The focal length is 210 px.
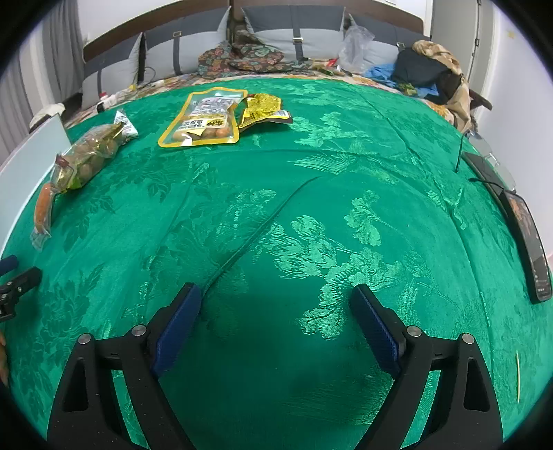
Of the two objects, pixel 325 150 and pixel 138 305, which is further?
pixel 325 150

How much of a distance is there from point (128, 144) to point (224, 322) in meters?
0.29

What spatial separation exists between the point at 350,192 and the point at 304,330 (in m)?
0.12

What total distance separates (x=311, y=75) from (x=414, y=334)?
0.96 meters

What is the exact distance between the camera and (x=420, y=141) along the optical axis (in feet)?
0.80

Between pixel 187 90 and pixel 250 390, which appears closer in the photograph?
pixel 250 390

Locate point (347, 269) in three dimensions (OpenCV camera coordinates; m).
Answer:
(0.046, 0.025, 0.128)

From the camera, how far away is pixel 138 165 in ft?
0.68

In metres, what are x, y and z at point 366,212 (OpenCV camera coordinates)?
(0.072, -0.014, 0.157)

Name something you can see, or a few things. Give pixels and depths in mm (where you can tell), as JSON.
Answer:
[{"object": "gold wrapper", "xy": [260, 108], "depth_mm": 253}, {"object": "dark phone", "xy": [529, 242]}]

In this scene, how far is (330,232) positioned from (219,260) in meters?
0.08

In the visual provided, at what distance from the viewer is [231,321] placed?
10.9cm

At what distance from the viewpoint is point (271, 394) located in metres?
0.09

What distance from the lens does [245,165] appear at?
0.632 ft

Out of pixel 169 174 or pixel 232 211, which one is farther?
pixel 169 174

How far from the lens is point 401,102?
1.186 ft

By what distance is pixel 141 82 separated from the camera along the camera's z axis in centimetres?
89.8

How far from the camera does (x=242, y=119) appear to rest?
246mm
